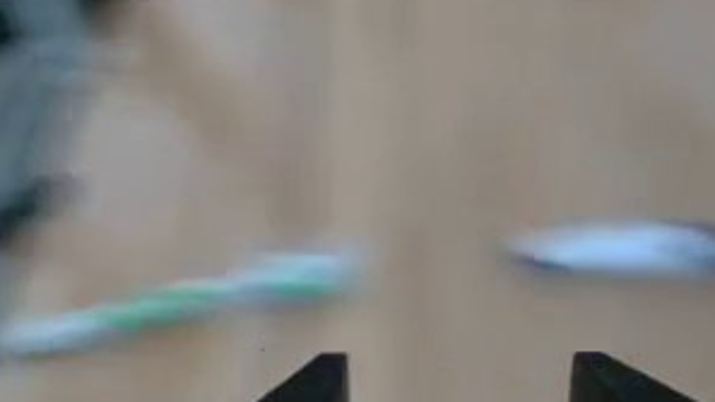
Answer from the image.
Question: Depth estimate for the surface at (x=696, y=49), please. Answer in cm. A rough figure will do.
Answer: 29 cm or so.

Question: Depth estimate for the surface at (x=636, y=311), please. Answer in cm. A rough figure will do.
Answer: 23 cm or so.

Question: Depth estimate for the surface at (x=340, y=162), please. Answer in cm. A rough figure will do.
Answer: 35 cm or so.

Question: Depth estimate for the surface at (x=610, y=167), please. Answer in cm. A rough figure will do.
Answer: 27 cm or so.

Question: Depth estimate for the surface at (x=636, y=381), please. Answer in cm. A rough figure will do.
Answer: 9 cm or so.

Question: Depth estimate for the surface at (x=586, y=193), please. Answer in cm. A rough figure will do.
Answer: 27 cm or so.

